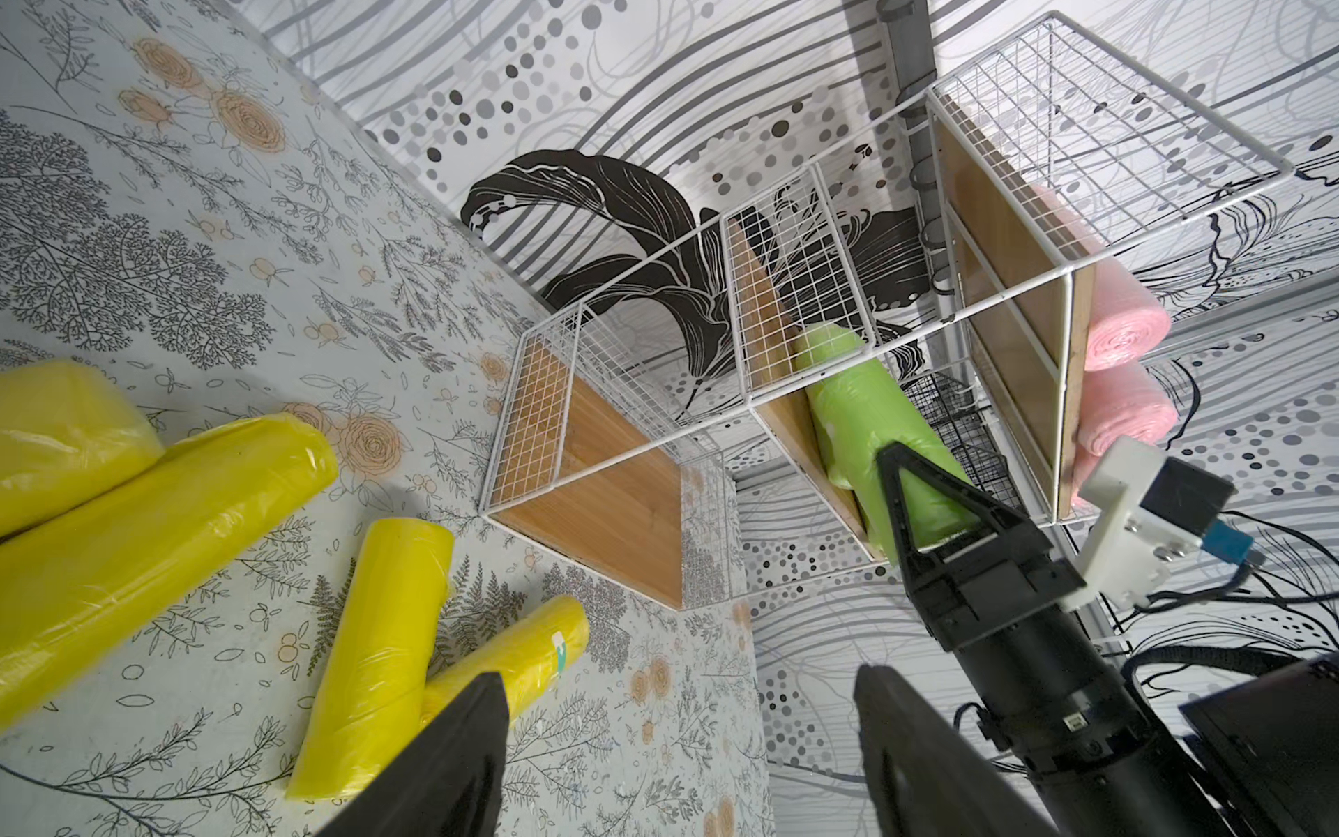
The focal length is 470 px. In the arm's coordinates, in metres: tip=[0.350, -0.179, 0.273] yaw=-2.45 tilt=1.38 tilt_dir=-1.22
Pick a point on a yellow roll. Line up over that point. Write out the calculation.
Yellow roll: pixel (137, 559)
Going straight down, the gripper lands at: (131, 778)
Error right in the image: about -0.049 m
Error up in the image: about 0.059 m
Image right, in the arm's axes = (cos(yaw), sin(yaw)) = (cos(-2.45), sin(-2.45)) = (-0.770, -0.638)
Image up, in the arm's axes = (-sin(yaw), cos(yaw)) = (0.638, -0.770)
Move = error right * image right + error up * image up = -0.049 * (-0.770, -0.638) + 0.059 * (0.638, -0.770) = (0.075, -0.014) m
Goal = tip + move = (0.350, -0.179) + (0.075, -0.014) = (0.425, -0.193) m
Distance to move = sqrt(0.075^2 + (-0.014)^2) = 0.076 m
Lined up before the move (within 0.02 m)? 0.076 >= 0.02, so no
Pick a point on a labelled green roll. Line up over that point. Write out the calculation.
Labelled green roll: pixel (867, 416)
Going straight down, the gripper lands at: (131, 778)
Error right in the image: about 0.169 m
Error up in the image: about 0.178 m
Image right, in the arm's axes = (cos(yaw), sin(yaw)) = (cos(-2.45), sin(-2.45)) = (-0.770, -0.638)
Image up, in the arm's axes = (-sin(yaw), cos(yaw)) = (0.638, -0.770)
Move = error right * image right + error up * image up = 0.169 * (-0.770, -0.638) + 0.178 * (0.638, -0.770) = (-0.017, -0.245) m
Goal = tip + move = (0.350, -0.179) + (-0.017, -0.245) = (0.333, -0.424) m
Distance to move = sqrt((-0.017)^2 + (-0.245)^2) = 0.246 m
Lined up before the move (within 0.02 m)? 0.246 >= 0.02, so no
